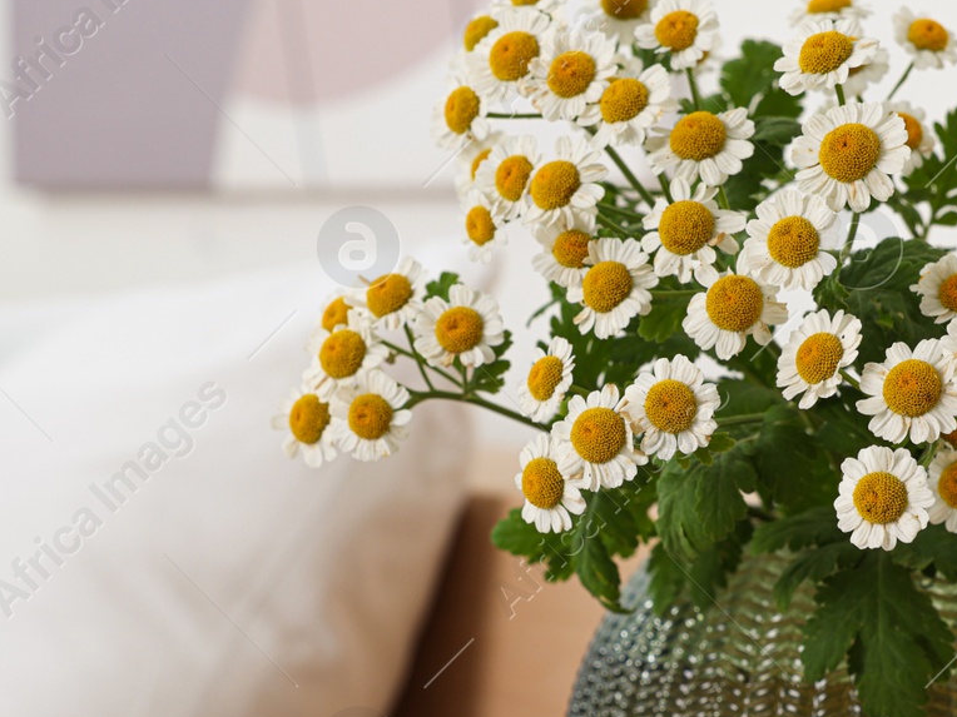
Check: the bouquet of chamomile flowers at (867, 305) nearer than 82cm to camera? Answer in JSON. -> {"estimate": true}
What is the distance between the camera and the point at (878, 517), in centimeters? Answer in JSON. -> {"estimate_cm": 53}
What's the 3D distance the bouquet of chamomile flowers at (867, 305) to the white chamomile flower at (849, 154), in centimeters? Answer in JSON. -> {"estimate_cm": 3}
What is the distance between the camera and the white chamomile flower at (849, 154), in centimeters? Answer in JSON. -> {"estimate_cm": 54}
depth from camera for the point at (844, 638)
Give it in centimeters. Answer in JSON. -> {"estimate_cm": 55}
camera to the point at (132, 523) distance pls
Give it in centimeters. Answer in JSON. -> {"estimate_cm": 83}
